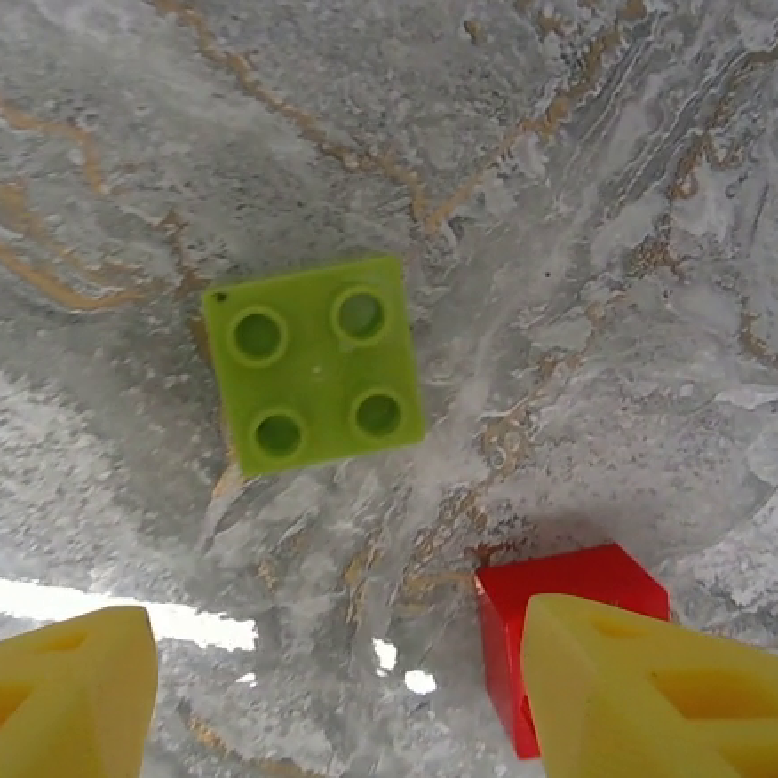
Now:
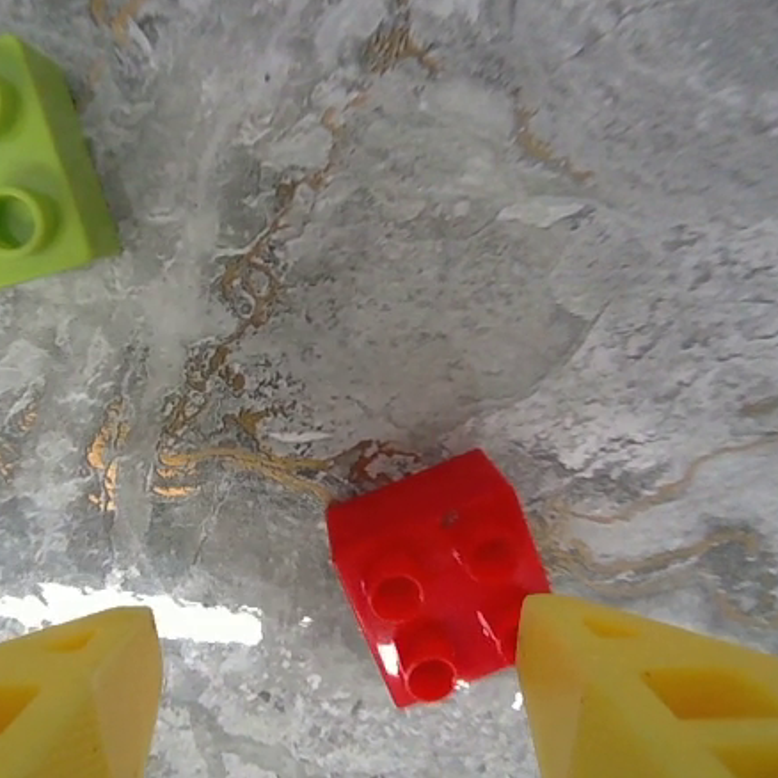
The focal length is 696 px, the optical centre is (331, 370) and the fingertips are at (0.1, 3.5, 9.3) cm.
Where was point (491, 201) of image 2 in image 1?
[710, 386]
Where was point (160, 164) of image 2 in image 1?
[448, 338]
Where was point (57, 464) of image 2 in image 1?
[316, 580]
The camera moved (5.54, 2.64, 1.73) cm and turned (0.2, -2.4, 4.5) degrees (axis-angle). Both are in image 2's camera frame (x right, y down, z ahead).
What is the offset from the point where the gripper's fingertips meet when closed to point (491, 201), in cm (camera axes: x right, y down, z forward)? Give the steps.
Same point in image 1: (710, 386)
Lens distortion: small
Corrected for the turn = (710, 386) rotated by (-0.2, 2.4, -4.5) degrees = (749, 357)
Disparity in x = 749 - 491 = 258 px
Pixels from centre = 749 - 331 = 418 px
Depth = (focal length × move right - pixels from centre × move ahead) / disparity = (696 × 5.54 - 418 × 1.73) / 258 = (3855.84 - 723.14) / 258 = 3132.7 / 258 = 12.1 cm
Right of the camera = (x - centre x) × depth / focal length = (491 - 331) × 12.1 / 696 = 2.8 cm
Down from the camera = (y - centre y) × depth / focal length = (201 - 370) × 12.1 / 696 = -2.9 cm
From the fingertips = (right, down, depth) - fingertips = (2.8, -2.9, 12.1) - (0.1, 3.5, 9.3) = (2.7, -6.4, 2.8) cm
Between the fingers? no
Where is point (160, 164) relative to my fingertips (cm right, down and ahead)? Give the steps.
Same point in image 1: (448, 338)
Lens distortion: small
Corrected for the turn = (448, 338) rotated by (-0.2, 2.4, -4.5) degrees = (475, 330)
Disparity in x = 475 - 160 = 315 px
Pixels from centre = 475 - 331 = 144 px
Depth = (focal length × move right - pixels from centre × move ahead) / disparity = (696 × 5.54 - 144 × 1.73) / 315 = (3855.84 - 249.12) / 315 = 3606.72 / 315 = 11.4 cm
Right of the camera = (x - centre x) × depth / focal length = (160 - 331) × 11.4 / 696 = -2.8 cm
Down from the camera = (y - centre y) × depth / focal length = (164 - 370) × 11.4 / 696 = -3.4 cm
From the fingertips = (right, down, depth) - fingertips = (-2.8, -3.4, 11.4) - (0.1, 3.5, 9.3) = (-2.9, -6.9, 2.1) cm
Between the fingers? no
